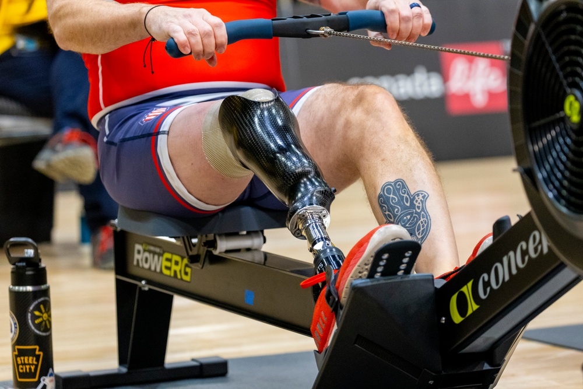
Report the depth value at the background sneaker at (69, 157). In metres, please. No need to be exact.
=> Its depth is about 4.3 m.
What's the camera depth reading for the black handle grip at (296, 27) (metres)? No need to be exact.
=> Looks like 2.1 m.
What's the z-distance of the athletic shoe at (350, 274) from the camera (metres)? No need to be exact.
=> Approximately 1.9 m.
